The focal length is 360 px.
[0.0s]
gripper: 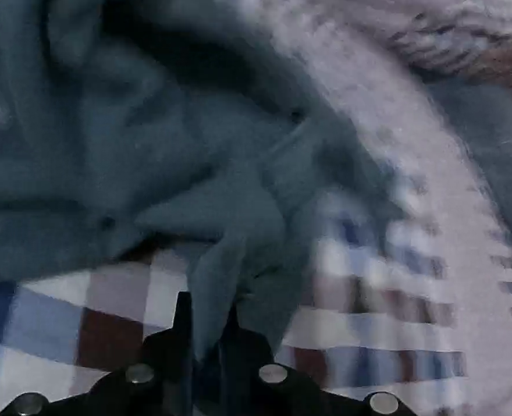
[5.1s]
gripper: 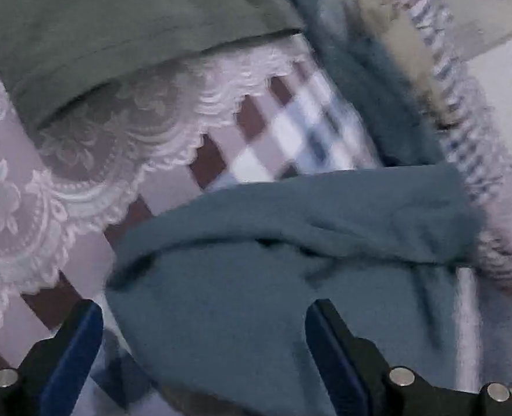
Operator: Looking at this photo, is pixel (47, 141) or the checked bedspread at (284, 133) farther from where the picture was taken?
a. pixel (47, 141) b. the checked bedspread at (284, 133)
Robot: b
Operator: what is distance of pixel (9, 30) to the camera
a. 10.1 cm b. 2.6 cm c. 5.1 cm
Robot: a
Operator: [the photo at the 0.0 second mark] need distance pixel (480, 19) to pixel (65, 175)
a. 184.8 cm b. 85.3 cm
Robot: b
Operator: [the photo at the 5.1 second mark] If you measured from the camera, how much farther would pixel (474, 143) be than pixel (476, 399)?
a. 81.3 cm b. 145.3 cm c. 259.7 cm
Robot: a
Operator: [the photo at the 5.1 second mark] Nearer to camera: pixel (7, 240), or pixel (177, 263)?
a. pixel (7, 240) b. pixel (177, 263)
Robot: a
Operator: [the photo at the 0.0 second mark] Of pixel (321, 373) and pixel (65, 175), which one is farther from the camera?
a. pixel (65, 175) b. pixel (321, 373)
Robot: b
